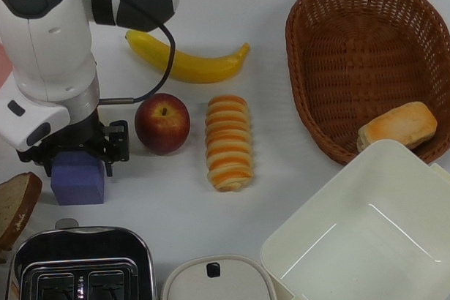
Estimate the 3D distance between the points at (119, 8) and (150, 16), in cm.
3.2
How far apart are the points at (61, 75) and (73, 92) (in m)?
0.035
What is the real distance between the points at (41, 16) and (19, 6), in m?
0.021
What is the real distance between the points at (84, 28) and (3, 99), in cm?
13.6
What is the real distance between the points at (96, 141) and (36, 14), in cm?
25.0
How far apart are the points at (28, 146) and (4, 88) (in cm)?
6.9
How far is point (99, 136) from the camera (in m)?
0.813
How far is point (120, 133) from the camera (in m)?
0.814
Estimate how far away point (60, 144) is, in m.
0.775
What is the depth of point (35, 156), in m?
0.854
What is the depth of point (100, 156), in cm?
84.3
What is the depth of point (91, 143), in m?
0.824
